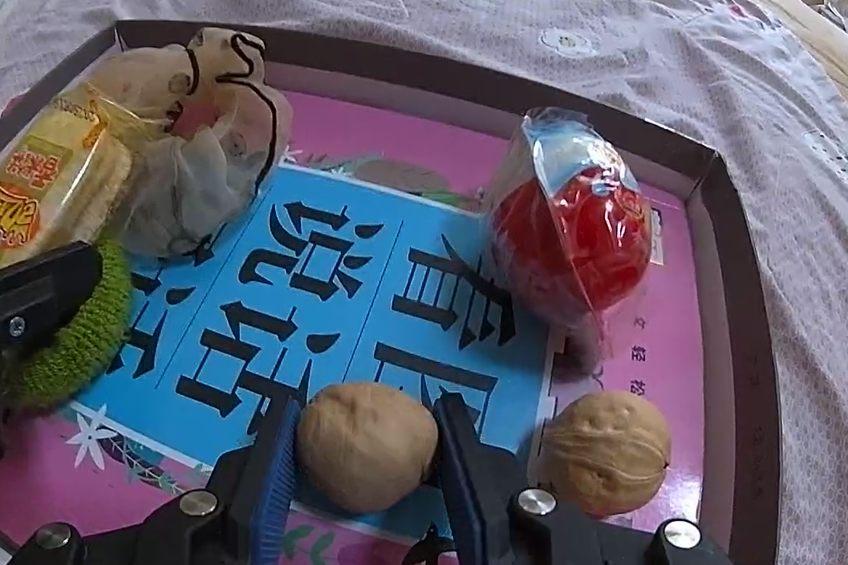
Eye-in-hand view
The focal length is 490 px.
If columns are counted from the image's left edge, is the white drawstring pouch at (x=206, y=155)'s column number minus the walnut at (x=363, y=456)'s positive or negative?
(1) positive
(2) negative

2

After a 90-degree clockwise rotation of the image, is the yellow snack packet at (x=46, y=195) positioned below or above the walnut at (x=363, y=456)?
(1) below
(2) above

2

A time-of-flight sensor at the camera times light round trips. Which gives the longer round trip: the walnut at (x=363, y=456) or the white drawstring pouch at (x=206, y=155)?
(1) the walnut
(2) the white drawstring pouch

2

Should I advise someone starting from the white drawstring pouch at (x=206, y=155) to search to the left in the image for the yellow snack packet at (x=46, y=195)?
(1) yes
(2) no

1

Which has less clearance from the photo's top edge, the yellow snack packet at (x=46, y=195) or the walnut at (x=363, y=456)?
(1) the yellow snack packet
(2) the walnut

1

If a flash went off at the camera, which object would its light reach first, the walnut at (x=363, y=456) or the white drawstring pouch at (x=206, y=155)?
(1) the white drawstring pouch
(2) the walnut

2

